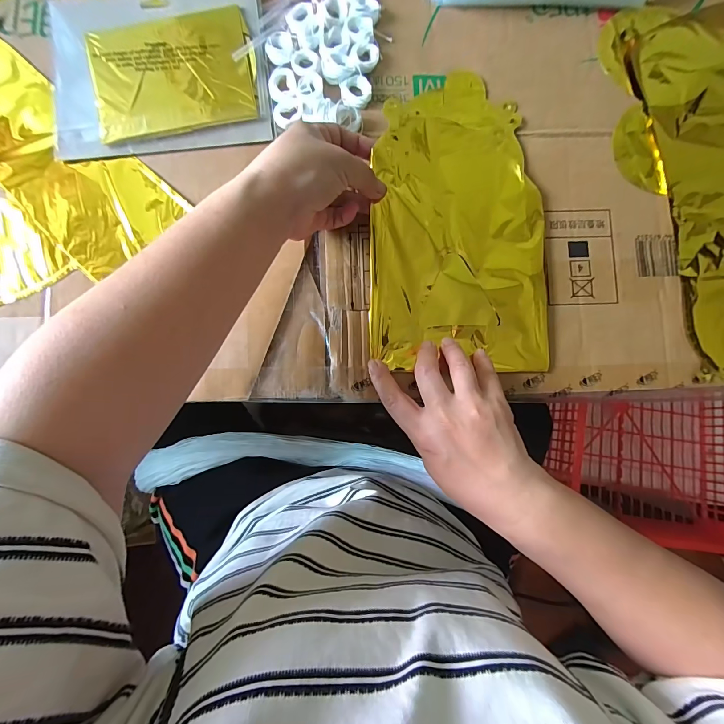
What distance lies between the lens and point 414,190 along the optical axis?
1.029 feet

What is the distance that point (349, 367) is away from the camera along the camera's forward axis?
1.043 ft

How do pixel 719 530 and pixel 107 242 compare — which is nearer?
pixel 107 242

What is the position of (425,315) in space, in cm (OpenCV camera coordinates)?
(5.7, -4.1, 31.9)

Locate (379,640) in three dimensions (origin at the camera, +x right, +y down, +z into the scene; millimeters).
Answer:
(9, 147, 182)

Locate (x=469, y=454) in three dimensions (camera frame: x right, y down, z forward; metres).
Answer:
(0.077, 0.067, 0.254)

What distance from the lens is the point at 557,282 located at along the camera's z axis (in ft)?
1.078

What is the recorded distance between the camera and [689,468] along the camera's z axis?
0.711 metres

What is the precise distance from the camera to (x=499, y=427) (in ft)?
0.836

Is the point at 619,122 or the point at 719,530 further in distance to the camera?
the point at 719,530

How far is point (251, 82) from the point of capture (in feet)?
1.124

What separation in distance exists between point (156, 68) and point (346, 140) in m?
0.206

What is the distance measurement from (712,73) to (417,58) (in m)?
0.279

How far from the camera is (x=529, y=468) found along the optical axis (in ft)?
0.821

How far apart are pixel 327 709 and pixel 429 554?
193mm

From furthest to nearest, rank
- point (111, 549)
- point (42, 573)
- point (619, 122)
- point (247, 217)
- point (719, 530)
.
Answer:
point (719, 530) > point (619, 122) > point (247, 217) > point (111, 549) > point (42, 573)

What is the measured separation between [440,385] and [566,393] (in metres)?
0.135

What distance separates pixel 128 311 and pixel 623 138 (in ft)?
1.459

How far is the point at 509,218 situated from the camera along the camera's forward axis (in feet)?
1.075

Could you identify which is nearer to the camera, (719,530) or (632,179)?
(632,179)

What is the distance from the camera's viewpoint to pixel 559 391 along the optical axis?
320 mm

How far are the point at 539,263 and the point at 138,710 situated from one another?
399 millimetres

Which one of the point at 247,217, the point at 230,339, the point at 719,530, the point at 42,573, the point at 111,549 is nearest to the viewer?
the point at 42,573
